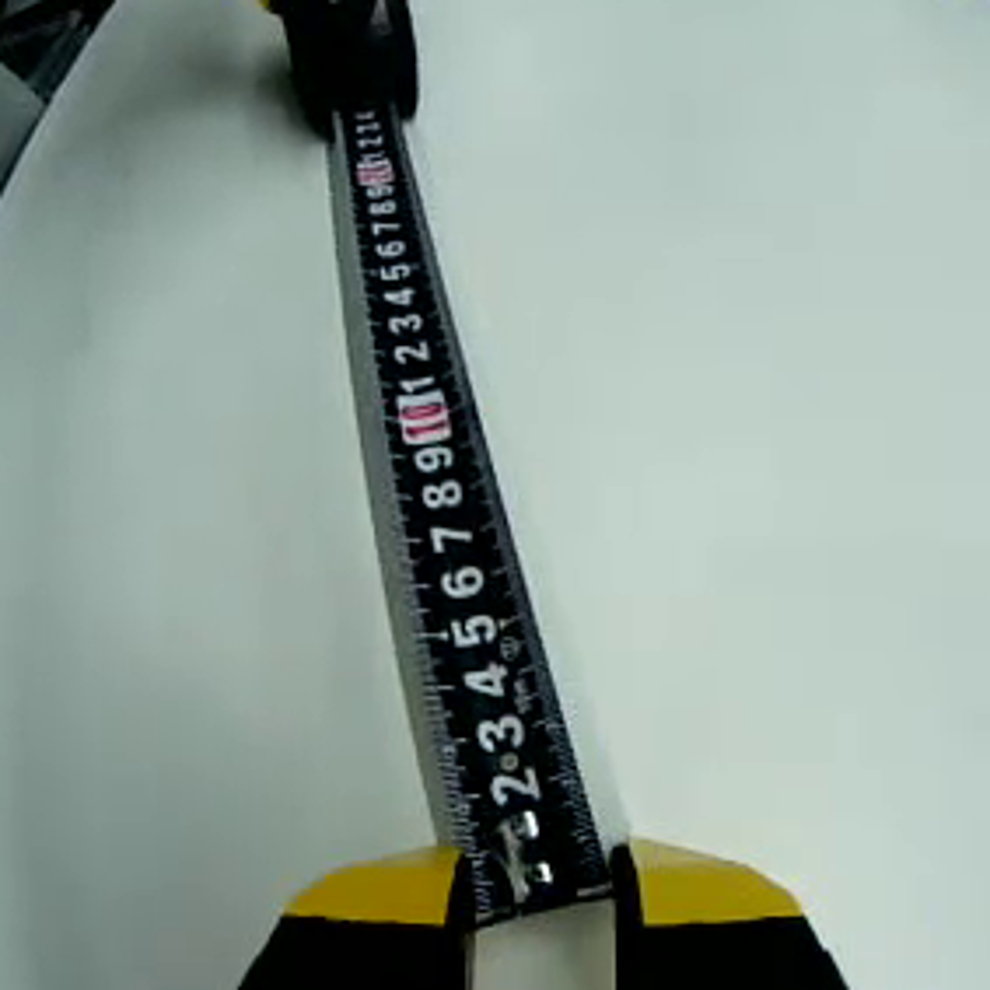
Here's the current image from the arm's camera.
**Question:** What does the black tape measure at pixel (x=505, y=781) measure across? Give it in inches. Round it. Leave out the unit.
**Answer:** 1

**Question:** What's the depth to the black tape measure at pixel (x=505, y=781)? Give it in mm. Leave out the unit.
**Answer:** 121

